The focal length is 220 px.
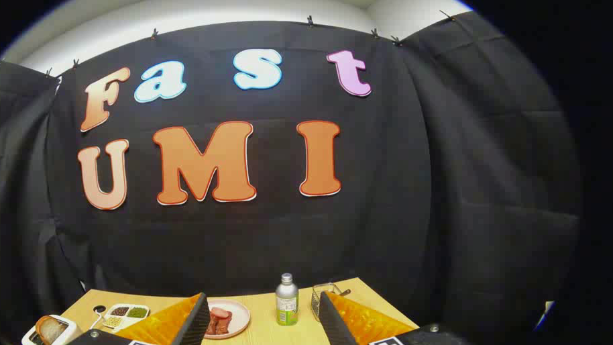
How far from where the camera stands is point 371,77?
3.033 feet

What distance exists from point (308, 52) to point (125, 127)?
85.5cm

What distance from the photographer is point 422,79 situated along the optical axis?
862 mm

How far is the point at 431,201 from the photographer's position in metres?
0.90

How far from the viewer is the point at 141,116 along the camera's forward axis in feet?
2.20

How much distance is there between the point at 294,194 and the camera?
0.78 m

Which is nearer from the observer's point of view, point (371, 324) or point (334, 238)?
point (371, 324)

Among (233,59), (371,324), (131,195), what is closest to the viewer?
(371,324)

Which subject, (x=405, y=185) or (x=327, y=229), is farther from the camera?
(x=405, y=185)

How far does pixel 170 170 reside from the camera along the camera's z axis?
26.88 inches

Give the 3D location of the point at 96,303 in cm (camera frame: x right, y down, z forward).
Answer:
(-76.6, 52.9, 37.7)

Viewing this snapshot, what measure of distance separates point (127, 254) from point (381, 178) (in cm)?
113.8

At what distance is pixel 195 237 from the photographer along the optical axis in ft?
2.27

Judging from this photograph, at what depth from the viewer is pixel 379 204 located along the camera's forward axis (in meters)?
0.87

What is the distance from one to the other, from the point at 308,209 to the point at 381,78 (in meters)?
0.79

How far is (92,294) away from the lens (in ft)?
1.36

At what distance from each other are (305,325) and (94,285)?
111.7cm

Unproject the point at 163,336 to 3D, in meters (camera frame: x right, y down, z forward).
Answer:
(-0.063, 0.086, 0.057)

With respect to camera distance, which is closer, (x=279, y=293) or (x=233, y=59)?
(x=279, y=293)

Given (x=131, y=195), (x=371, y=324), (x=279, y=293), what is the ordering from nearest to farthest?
1. (x=371, y=324)
2. (x=279, y=293)
3. (x=131, y=195)

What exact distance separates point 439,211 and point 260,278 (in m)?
0.84

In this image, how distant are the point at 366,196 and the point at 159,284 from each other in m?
0.95

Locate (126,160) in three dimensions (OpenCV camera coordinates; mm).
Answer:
(-686, -90, 649)
